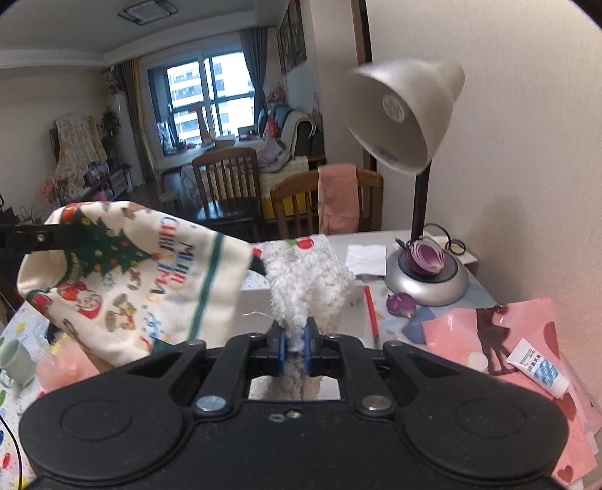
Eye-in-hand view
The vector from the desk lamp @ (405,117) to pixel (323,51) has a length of 6.2 ft.
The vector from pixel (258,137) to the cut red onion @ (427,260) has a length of 13.1 ft.
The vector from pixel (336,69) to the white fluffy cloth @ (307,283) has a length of 6.9 ft.
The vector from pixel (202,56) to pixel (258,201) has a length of 12.9 ft.
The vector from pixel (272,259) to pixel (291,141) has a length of 6.7 ft.
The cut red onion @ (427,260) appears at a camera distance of 1.5 ft.
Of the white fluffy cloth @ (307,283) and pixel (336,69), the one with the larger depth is pixel (336,69).
